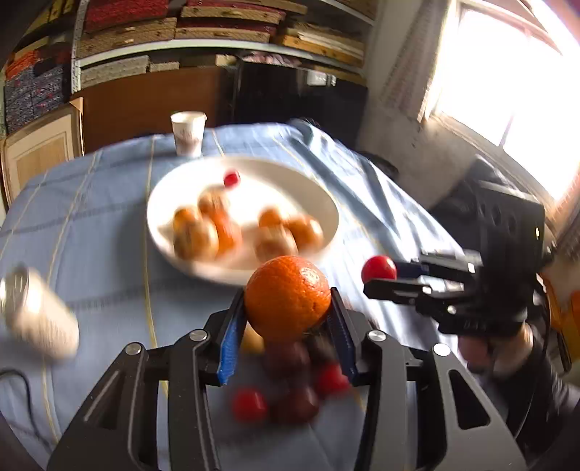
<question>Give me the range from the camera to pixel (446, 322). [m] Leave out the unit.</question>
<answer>0.110</answer>
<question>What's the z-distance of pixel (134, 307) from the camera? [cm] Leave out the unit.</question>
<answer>17.8</answer>
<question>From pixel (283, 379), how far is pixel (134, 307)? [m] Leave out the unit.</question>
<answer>0.159</answer>
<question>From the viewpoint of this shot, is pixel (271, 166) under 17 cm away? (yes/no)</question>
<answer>no</answer>
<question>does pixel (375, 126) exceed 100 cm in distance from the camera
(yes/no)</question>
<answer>yes</answer>
